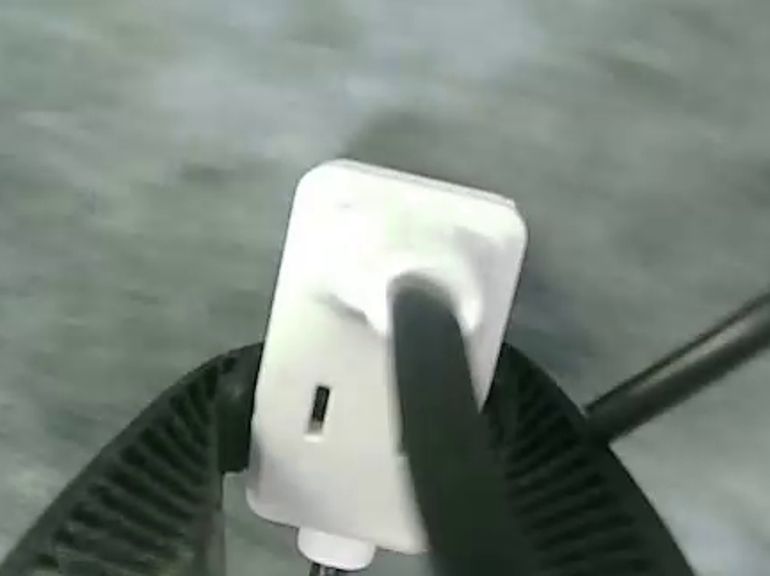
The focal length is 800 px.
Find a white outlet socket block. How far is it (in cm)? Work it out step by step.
Position in the image: (352, 333)
Edges: (330, 563), (420, 177)
Size in pixels = √((420 - 330)² + (563 - 177)²) = 396 px
Actual size ≈ 5.9 cm
Distance = focal length × actual size / size in pixels = 800 × 5.9 / 396 = 11.9 cm
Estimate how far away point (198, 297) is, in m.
0.15
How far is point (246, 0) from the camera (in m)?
0.14
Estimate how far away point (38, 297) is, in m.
0.15
